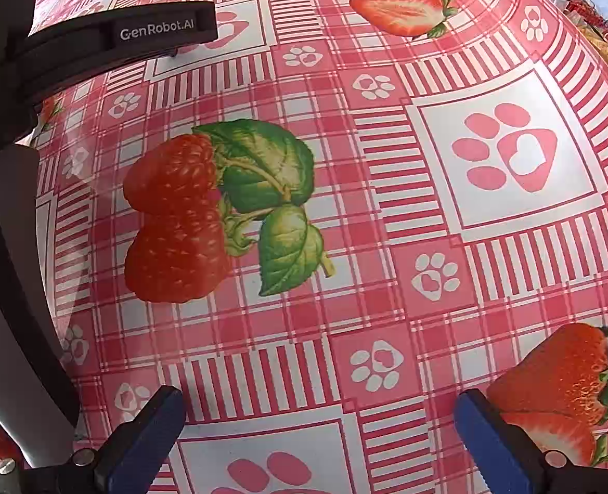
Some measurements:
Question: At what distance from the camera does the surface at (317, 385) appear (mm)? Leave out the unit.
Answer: 96

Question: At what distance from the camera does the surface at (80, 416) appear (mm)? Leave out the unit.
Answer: 95

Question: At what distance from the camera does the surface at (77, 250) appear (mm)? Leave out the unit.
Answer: 116

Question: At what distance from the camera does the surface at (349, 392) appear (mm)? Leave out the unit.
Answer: 95

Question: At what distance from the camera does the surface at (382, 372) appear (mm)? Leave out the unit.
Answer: 96

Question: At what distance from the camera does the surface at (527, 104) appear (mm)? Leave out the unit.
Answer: 128

